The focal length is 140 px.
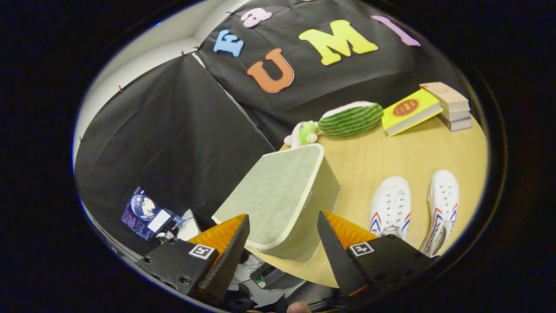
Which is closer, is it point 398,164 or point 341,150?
point 398,164

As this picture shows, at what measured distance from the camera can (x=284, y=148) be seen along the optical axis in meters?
0.896

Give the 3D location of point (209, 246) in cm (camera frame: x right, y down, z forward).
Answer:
(-5.3, 7.4, 7.1)

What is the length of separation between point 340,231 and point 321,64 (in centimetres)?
81.4

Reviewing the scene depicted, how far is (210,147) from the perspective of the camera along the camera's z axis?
948 mm

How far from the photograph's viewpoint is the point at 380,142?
431 mm

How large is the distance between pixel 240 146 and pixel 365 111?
909 mm

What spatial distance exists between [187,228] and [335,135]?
3.591 ft

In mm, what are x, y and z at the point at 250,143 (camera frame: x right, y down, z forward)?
(-253, -136, 1114)

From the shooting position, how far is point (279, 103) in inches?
33.94

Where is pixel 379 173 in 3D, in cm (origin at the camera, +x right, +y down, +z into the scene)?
(28.4, 5.1, 33.4)

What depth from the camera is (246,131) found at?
1089 mm

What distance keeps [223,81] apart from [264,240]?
113.6 centimetres

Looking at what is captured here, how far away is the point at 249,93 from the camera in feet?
2.865

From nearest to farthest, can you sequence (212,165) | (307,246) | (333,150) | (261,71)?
(307,246) < (333,150) < (261,71) < (212,165)

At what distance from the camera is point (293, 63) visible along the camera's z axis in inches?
24.30

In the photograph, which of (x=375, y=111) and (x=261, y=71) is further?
(x=261, y=71)

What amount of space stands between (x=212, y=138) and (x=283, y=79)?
2.270 ft

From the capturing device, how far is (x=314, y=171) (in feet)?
0.832

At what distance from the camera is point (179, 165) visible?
32.72 inches

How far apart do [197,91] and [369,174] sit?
1214 mm

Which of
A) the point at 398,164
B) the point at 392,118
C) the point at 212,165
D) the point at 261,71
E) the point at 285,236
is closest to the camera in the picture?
the point at 285,236

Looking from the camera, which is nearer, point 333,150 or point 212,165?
point 333,150
